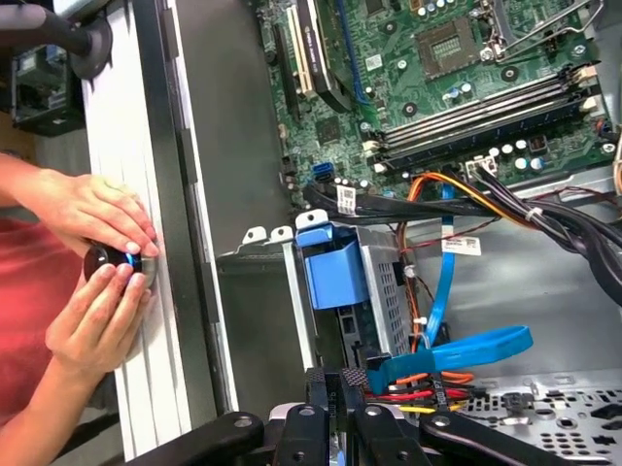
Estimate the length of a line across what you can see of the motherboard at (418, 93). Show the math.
True span ≈ 25.2 cm
Edges: (275, 104), (597, 80)
Span in pixels = √((597 - 275)² + (104 - 80)²) = 323 px
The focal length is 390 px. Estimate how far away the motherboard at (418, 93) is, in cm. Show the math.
Depth = focal length × true span / span in pixels = 390 × 25.2 / 323 = 30.4 cm
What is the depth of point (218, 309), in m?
0.20
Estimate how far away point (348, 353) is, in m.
0.18
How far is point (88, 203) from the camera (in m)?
0.44
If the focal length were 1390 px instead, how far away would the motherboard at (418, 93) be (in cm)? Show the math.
Depth = focal length × true span / span in pixels = 1390 × 25.2 / 323 = 108.4 cm
